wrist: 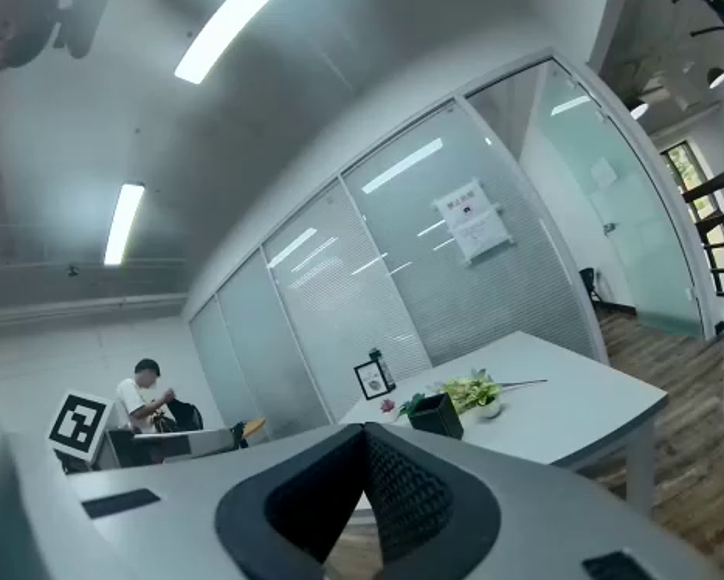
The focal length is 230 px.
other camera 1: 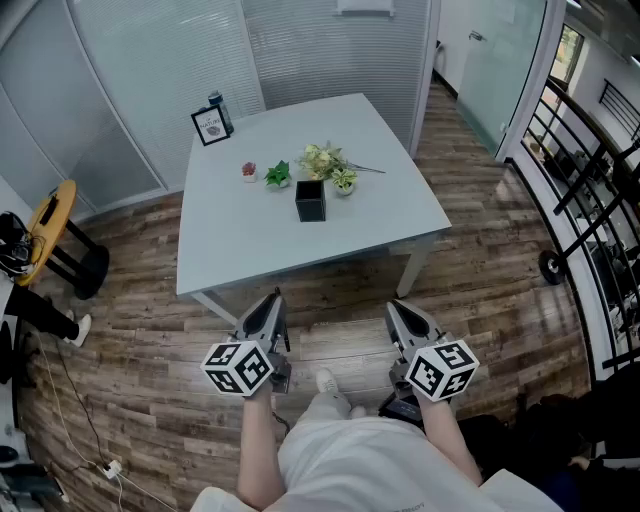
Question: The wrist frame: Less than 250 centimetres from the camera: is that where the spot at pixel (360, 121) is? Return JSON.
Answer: {"result": true}

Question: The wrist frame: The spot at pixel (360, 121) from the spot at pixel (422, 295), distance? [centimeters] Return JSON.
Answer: {"result_cm": 158}

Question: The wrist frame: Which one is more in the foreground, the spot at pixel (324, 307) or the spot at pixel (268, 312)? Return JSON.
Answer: {"result": "spot at pixel (324, 307)"}

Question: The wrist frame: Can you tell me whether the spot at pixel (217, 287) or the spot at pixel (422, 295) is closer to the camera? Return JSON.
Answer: {"result": "spot at pixel (422, 295)"}

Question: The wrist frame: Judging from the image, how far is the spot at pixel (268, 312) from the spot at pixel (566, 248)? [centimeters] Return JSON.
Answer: {"result_cm": 258}

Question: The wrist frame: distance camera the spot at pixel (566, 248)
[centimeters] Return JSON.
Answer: {"result_cm": 117}

